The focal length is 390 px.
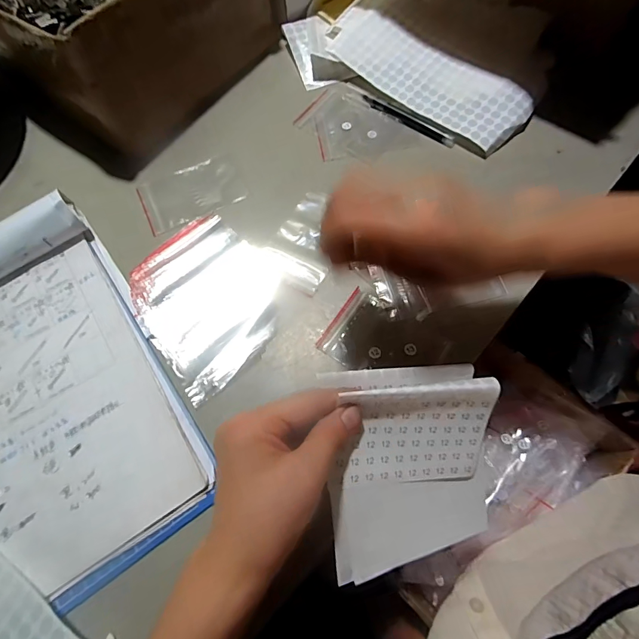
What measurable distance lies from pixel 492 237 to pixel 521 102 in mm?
277

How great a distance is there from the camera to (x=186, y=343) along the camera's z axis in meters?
0.337

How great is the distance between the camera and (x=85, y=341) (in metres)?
0.341

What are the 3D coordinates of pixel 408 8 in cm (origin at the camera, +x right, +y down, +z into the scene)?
(10.3, -36.0, 45.2)

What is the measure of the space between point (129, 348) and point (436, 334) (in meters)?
0.264

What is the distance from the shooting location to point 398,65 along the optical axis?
43.7cm

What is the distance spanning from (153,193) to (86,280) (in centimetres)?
11.4

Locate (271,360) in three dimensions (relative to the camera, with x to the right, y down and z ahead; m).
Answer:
(-0.041, 0.035, 0.332)

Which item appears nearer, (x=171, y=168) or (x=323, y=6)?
(x=171, y=168)

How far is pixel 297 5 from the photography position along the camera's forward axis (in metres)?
0.467

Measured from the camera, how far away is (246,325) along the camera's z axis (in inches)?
13.58

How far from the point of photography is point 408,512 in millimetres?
298

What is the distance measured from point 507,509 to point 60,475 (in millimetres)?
392

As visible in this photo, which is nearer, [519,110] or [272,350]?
[272,350]

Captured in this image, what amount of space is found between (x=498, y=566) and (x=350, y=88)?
504 mm

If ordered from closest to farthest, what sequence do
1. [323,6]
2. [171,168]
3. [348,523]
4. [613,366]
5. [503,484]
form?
[348,523] → [503,484] → [171,168] → [323,6] → [613,366]

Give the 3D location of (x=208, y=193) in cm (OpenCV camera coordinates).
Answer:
(-11.6, -13.1, 40.8)

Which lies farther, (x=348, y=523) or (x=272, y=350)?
(x=272, y=350)

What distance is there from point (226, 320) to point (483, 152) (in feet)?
1.004

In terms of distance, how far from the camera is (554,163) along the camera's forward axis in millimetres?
392

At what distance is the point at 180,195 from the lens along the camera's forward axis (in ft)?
1.330

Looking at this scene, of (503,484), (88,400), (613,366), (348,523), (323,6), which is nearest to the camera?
(348,523)

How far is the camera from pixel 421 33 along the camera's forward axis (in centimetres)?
44.1
